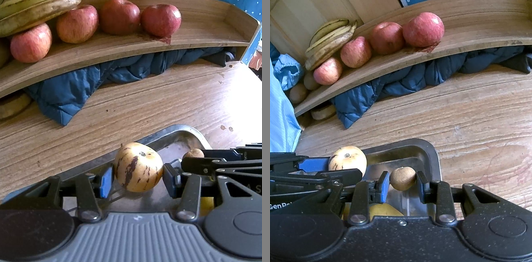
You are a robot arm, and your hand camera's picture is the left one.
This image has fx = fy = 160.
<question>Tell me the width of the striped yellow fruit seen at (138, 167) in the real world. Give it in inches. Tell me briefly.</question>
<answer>My estimate is 1.8 inches.</answer>
